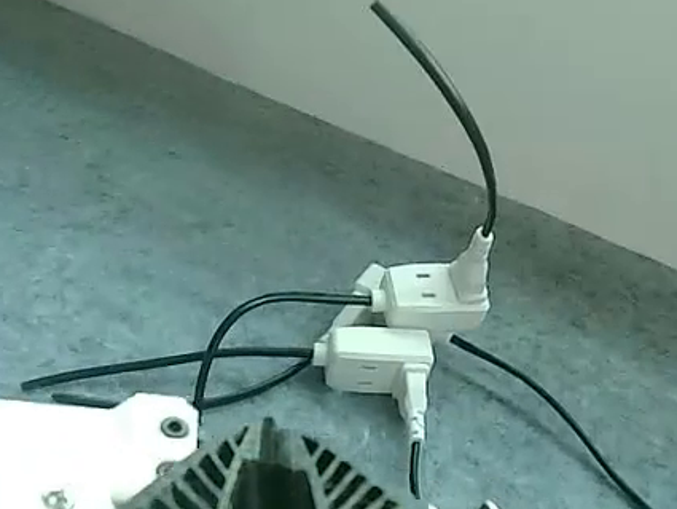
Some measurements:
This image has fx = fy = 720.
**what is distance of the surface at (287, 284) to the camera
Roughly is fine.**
Close to 42cm.

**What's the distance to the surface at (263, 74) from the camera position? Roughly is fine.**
Its depth is about 57cm.

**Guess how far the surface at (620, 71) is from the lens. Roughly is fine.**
Looks like 46cm.

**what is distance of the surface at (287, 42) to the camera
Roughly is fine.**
The camera is 54cm from the surface at (287, 42).

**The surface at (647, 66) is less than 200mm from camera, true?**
no

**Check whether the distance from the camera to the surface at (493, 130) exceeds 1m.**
no

